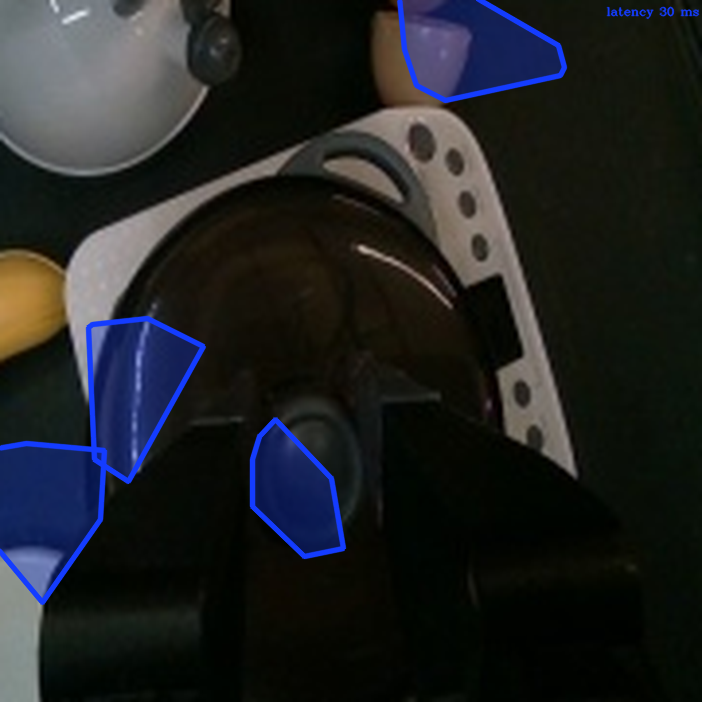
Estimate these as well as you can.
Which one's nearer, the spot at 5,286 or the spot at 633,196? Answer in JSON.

{"estimate": "spot at 5,286"}

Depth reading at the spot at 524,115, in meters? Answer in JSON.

{"estimate_m": 0.301}

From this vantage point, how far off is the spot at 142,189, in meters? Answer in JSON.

{"estimate_m": 0.280}

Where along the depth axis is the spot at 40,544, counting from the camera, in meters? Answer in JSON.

{"estimate_m": 0.265}

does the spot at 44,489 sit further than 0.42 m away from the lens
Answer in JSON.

{"estimate": false}

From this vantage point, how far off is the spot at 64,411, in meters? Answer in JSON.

{"estimate_m": 0.269}

